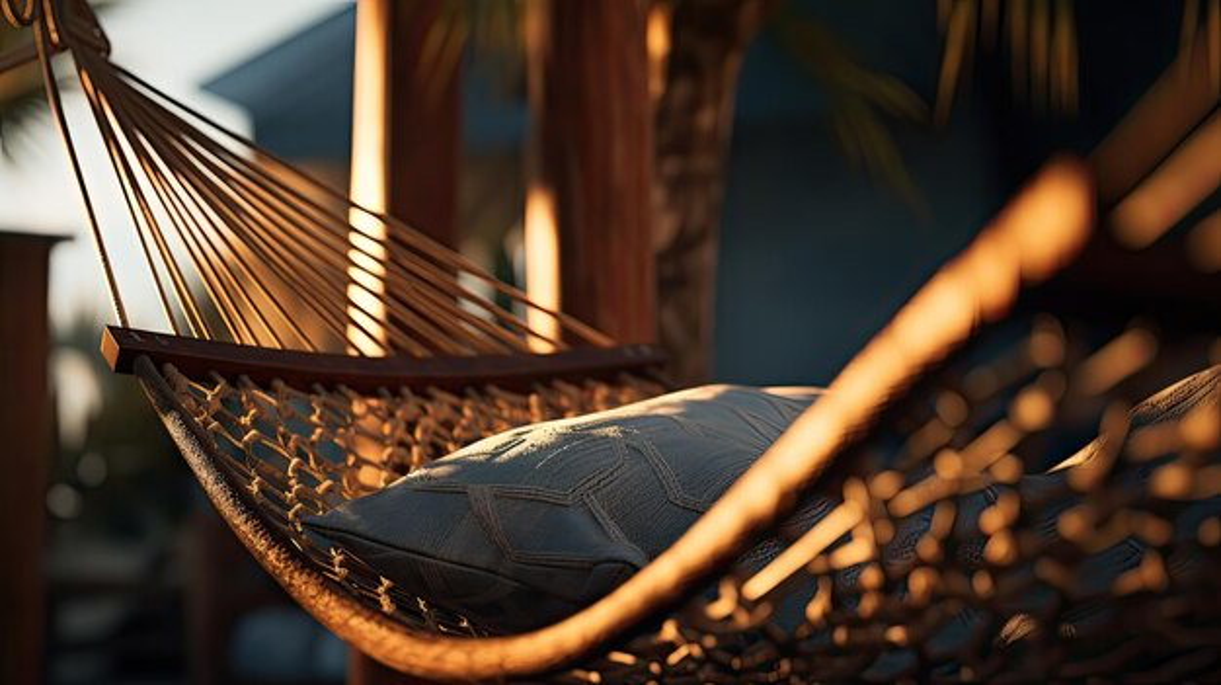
So how far is the wooden spreader bar near (371, 365) from the quilted pillow near (560, 502)? Roughly is fine. Say it as you would aloud.
Sixty-six centimetres.
Find the depth of the wooden spreader bar near (371, 365). Roughly is fine. Say it as you would aloud.
Two hundred seventy-nine centimetres.
What's the camera's distance to the quilted pillow near (560, 502)? Roughly is fine. Say it as you would aloud.
Two hundred nineteen centimetres.
